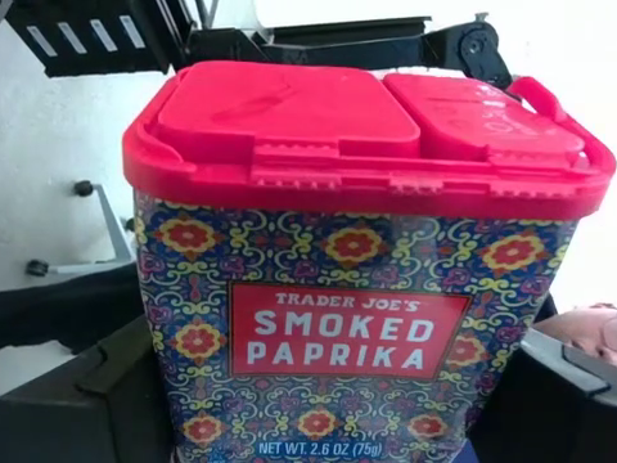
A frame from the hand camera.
Which of the two, pixel (x=8, y=268) or pixel (x=198, y=179), is further from the camera?
Answer:
pixel (x=8, y=268)
How far is the patterned smoked paprika tin at (x=354, y=259) from me, looking through this camera? In centimetres, please. A rough figure will do. Leave out the unit.
Answer:
5
Measure how far the patterned smoked paprika tin at (x=354, y=259) and pixel (x=507, y=354) are from each other. In centimetres, please. A rough figure will do. Leave out the unit.
Answer:
4
Is pixel (x=97, y=373) further away from the camera than pixel (x=21, y=364)?
Answer:
No
What distance separates pixel (x=507, y=354) from the camera? In centimetres, please. A rough figure will do. Leave out the unit.
Answer:
7
